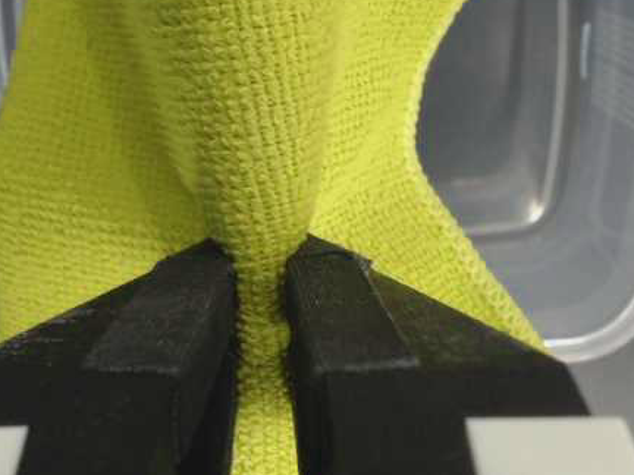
Q1. Camera distance of the point at 570,254?
A1. About 303 mm.

Q2. In this picture, how far from the camera is the point at 452,57?
A2. About 302 mm.

Q3. Tell me the distance from the camera to the point at 521,137.
A3. About 306 mm.

Q4. What's the distance from my viewpoint to the point at 621,104?
A4. About 280 mm.

